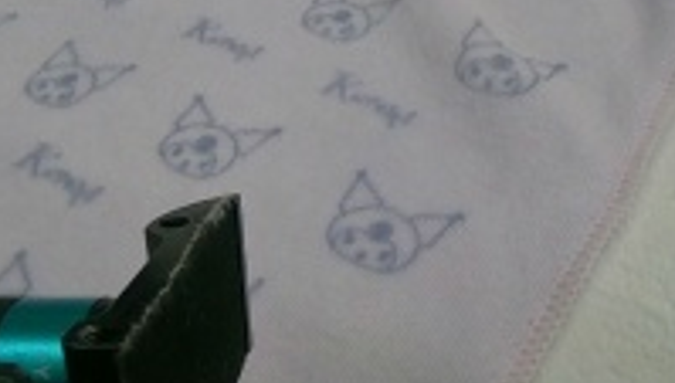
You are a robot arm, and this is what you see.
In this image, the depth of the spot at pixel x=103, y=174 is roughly 19.2 centimetres.
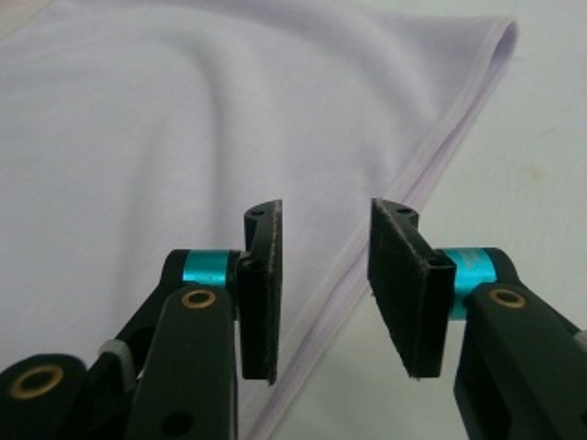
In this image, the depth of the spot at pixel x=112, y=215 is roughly 19.2 centimetres.
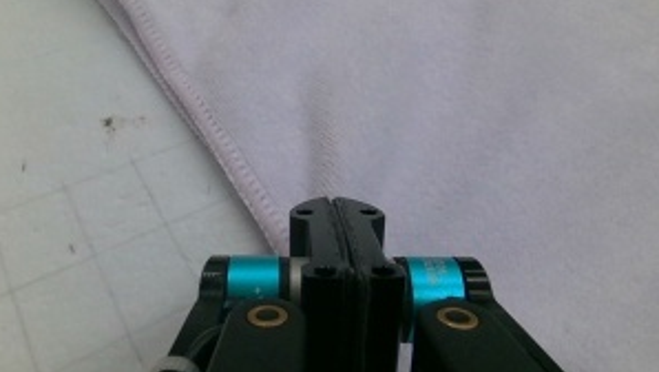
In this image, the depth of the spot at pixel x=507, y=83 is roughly 18.7 centimetres.
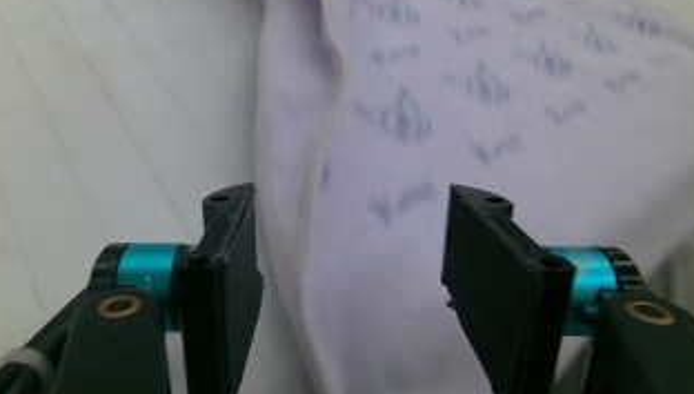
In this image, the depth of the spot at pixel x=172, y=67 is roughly 17.6 centimetres.
